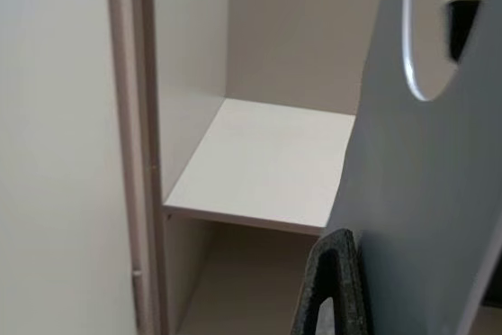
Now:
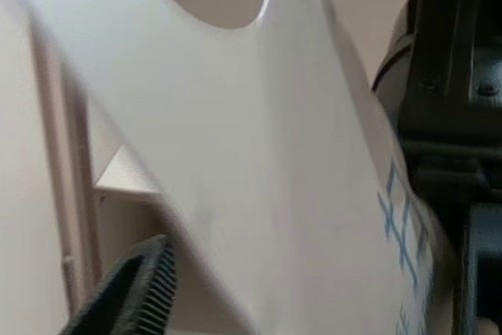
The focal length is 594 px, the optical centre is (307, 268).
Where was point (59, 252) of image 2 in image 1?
[129, 266]
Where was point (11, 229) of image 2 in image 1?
[91, 244]
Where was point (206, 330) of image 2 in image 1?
out of view
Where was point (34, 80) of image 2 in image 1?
[114, 108]
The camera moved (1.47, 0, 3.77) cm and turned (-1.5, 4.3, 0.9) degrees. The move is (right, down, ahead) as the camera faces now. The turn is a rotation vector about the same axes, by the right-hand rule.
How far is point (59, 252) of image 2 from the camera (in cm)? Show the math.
In image 1: (129, 266)
Lens distortion: small
Without the rotation = (129, 266) rotated by (1.5, -4.3, -0.9) degrees = (79, 253)
Parallax in x = 79 − 59 = 20 px
Pixels from centre = 79 − 307 = -228 px
Depth = (focal length × move right − pixels from centre × move ahead) / parallax = (594 × 1.47 − (-228) × 3.77) / 20 = (873.18 − (-859.56)) / 20 = 1732.74 / 20 = 86.6 cm
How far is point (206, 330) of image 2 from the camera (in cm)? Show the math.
In image 1: out of view, so can't triangulate
Depth by eye ≈ 123.8 cm
